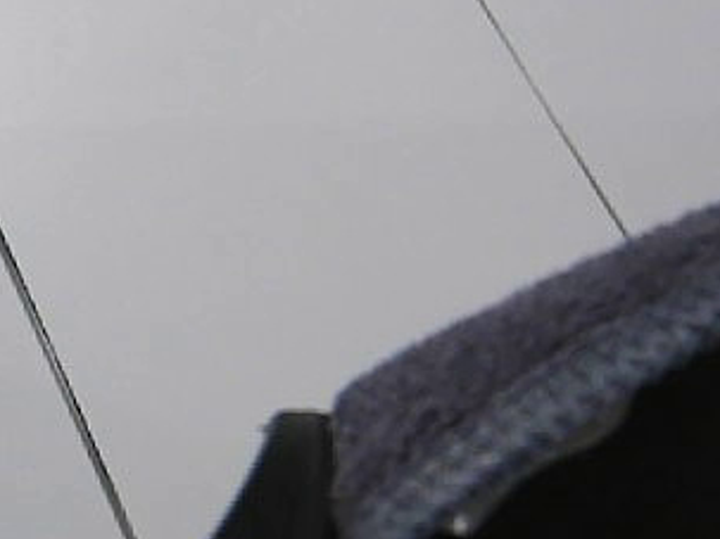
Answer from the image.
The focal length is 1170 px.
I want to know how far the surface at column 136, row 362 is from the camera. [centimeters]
67.4 centimeters
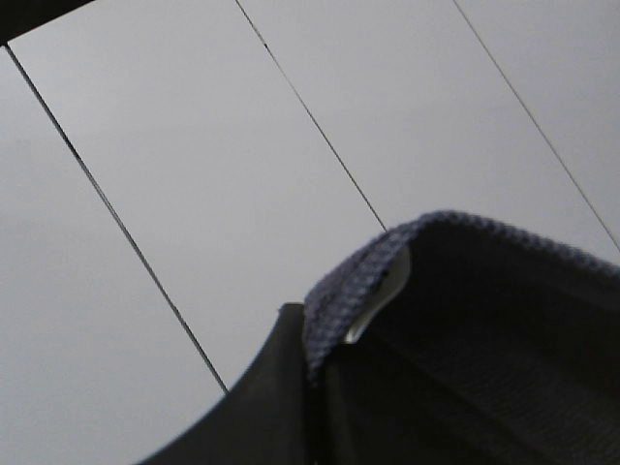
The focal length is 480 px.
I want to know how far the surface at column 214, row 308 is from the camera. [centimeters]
72.2 centimeters
